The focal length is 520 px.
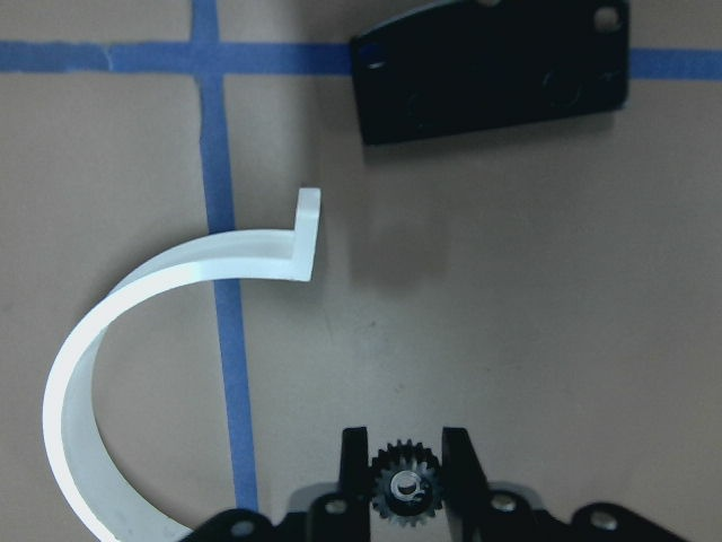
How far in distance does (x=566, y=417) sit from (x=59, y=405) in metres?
0.205

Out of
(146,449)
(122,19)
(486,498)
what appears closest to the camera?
(486,498)

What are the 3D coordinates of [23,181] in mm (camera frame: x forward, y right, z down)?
(183, -119, -32)

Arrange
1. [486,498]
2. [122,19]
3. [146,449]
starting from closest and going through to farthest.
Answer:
[486,498]
[122,19]
[146,449]

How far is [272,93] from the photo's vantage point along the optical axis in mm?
176

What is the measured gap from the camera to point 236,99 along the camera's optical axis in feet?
0.580

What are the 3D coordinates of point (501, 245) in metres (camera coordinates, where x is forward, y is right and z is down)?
(0.201, 0.053, -0.011)

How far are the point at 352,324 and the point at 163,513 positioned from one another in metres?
0.128

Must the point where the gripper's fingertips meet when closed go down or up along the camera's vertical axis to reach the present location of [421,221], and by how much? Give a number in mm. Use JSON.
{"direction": "up", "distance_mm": 77}

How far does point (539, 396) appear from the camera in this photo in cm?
22.7

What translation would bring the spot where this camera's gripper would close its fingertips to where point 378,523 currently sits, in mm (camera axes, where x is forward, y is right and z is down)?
(87, -6, 61)

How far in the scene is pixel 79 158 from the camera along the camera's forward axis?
18.1 centimetres

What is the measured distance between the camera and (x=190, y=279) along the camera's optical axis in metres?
0.172

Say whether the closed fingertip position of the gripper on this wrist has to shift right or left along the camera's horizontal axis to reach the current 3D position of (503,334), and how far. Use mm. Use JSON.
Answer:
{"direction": "right", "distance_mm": 45}

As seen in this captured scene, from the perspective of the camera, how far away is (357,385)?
22.0 cm

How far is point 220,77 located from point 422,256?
9.5 centimetres

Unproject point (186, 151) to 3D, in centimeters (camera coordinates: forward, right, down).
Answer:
(18.2, -6.2, -4.2)

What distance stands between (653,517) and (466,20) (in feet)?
0.809

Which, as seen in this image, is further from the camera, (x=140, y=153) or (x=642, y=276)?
(x=642, y=276)

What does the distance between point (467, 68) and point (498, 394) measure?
0.438 feet

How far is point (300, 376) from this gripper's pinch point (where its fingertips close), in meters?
0.070

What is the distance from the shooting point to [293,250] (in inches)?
6.67

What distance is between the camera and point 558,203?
0.642 feet

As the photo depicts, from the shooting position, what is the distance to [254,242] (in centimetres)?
18.4

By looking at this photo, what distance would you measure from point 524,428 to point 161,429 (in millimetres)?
157

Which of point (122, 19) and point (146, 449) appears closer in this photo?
point (122, 19)
